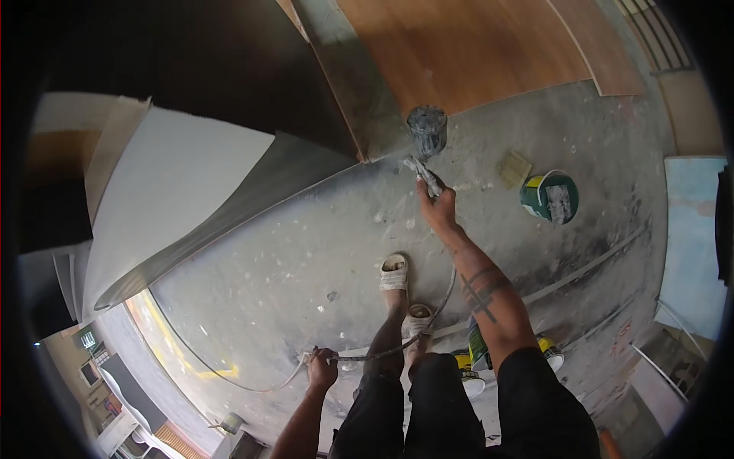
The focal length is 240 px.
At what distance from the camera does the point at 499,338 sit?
30.9 centimetres

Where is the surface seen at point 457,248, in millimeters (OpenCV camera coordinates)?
(162, 45, 448)

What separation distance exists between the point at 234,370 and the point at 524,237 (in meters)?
1.867

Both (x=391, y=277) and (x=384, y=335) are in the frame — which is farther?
(x=391, y=277)

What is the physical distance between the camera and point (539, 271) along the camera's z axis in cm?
87.2

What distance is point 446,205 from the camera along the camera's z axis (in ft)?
1.586

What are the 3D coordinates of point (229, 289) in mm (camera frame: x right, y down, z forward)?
(-769, 332, 1024)

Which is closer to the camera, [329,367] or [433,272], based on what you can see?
[329,367]

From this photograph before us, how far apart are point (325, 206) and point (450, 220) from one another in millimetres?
560

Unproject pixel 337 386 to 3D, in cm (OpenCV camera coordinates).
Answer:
(-21.5, 89.0, 107.3)

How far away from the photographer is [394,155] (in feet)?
2.773

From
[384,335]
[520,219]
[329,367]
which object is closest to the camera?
[329,367]

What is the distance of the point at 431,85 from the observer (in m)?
0.781

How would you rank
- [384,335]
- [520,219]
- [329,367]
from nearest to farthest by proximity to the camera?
[329,367], [384,335], [520,219]

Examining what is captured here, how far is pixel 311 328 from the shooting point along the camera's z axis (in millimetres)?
1027

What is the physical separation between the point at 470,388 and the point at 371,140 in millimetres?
1107

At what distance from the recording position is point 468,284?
403mm

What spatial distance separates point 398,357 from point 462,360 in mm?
501

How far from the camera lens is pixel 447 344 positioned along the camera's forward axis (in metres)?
0.972

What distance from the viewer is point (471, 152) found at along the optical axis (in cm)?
82.1

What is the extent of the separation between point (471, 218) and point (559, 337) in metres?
0.952

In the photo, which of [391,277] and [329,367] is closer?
[329,367]

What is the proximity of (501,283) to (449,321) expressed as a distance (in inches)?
26.30
